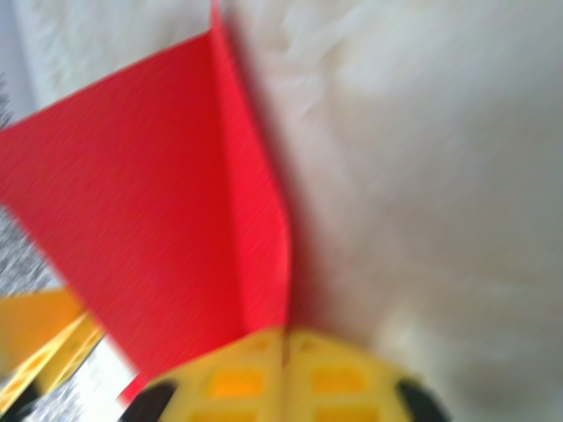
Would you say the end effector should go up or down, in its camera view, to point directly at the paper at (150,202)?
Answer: up
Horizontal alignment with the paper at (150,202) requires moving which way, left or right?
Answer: left
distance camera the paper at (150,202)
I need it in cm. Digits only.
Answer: 10.8
